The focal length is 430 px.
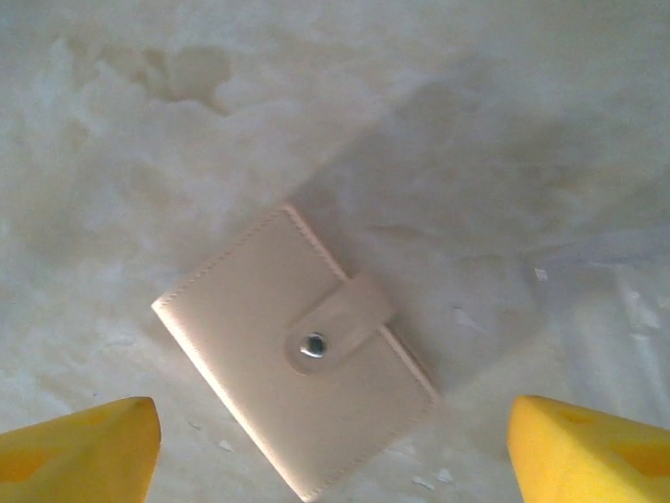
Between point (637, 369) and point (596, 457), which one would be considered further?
point (637, 369)

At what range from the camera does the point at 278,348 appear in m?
0.168

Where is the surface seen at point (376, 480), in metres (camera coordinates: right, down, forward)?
(0.019, 0.105, 0.195)

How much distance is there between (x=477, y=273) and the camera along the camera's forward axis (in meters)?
0.184

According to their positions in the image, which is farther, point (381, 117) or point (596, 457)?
point (381, 117)

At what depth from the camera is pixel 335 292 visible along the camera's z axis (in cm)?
17.4

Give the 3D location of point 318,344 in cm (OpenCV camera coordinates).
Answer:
(-0.7, 3.7, 17.1)

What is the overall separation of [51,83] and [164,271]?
0.098 metres

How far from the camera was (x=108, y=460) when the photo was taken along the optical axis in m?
0.073

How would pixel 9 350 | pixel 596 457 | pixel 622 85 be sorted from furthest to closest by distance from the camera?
pixel 9 350
pixel 622 85
pixel 596 457

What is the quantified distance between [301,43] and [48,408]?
20.7 cm

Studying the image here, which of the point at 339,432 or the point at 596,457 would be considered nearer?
the point at 596,457

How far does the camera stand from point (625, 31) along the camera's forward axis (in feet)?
0.569

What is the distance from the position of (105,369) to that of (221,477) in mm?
75

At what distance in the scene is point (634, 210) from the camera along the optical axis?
0.178 metres

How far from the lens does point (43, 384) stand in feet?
0.664

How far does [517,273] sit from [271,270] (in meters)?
0.104

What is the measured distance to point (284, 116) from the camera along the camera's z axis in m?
0.185

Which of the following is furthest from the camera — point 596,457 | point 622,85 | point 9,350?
point 9,350

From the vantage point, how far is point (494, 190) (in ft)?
0.595

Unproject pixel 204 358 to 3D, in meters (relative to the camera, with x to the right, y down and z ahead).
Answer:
(-0.052, 0.042, 0.169)

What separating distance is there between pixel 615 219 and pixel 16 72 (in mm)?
270
